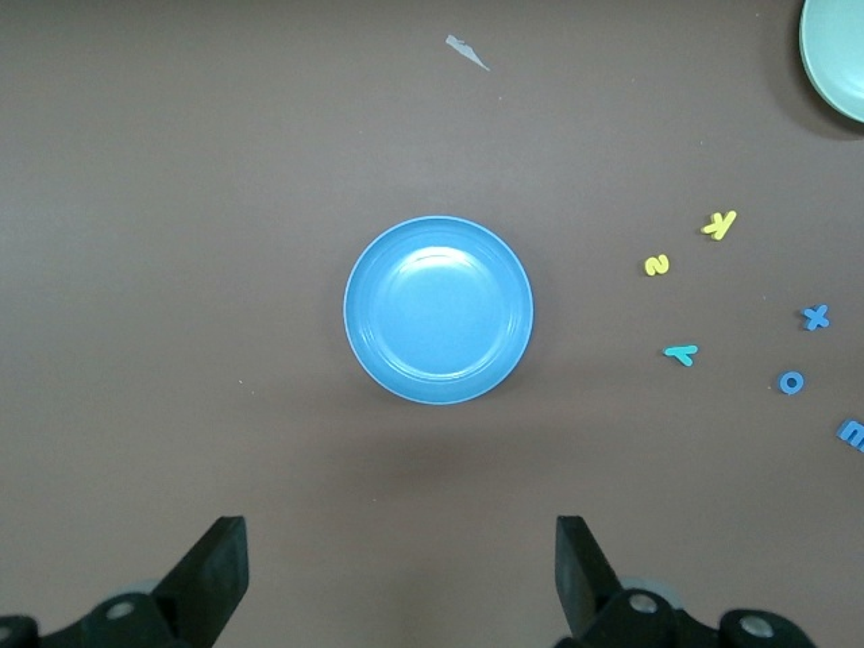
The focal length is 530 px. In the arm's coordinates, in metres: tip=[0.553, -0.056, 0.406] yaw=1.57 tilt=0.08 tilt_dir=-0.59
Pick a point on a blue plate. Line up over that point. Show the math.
Blue plate: pixel (439, 307)
Spot straight below the gripper: (442, 330)
Offset right in the image ≈ -0.003 m
Offset up in the image ≈ 0.026 m
Image right, in the arm's axes = (cos(yaw), sin(yaw)) = (cos(1.57), sin(1.57)) = (0.001, 1.000)
Image up, in the arm's axes = (-sin(yaw), cos(yaw)) = (-1.000, 0.001)
Move = offset right * image right + offset up * image up = -0.003 * (0.001, 1.000) + 0.026 * (-1.000, 0.001) = (-0.026, -0.003) m
New position = tip + move = (0.553, -0.056) + (-0.026, -0.003) = (0.527, -0.059) m
Distance to move = sqrt((-0.026)^2 + (-0.003)^2) = 0.026 m
Lined up to begin with (within 0.02 m)? 0.026 >= 0.02, so no
